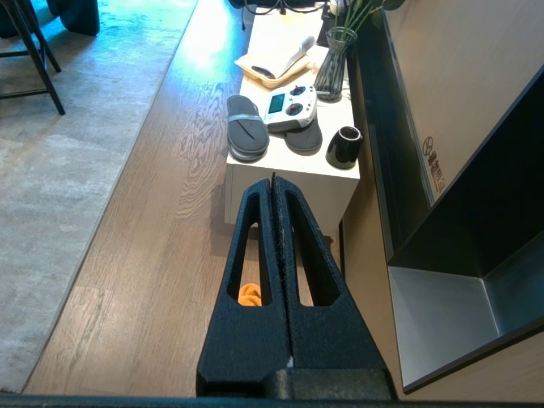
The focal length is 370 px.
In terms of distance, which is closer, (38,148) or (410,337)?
(410,337)

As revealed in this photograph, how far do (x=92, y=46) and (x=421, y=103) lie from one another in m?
1.912

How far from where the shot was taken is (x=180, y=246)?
1.284 meters

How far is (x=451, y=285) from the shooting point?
2.954 feet

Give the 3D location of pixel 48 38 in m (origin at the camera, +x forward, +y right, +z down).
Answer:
(2.016, -1.322, -0.977)

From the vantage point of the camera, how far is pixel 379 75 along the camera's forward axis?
3.959ft

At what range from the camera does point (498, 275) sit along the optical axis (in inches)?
35.55

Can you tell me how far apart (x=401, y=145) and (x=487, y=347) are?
514 millimetres

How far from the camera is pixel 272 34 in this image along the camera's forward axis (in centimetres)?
148.9

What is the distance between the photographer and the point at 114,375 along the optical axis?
1.000 meters

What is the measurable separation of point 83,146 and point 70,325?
0.805m

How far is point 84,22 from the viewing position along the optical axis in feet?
6.553

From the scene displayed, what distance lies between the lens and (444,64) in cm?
78.3

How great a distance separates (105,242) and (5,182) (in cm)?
52.0

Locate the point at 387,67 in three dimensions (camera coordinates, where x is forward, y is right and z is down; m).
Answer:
(1.103, 0.337, -0.406)

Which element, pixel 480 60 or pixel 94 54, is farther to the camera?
pixel 94 54

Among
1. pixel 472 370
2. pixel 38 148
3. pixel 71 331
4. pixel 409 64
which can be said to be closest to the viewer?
pixel 472 370
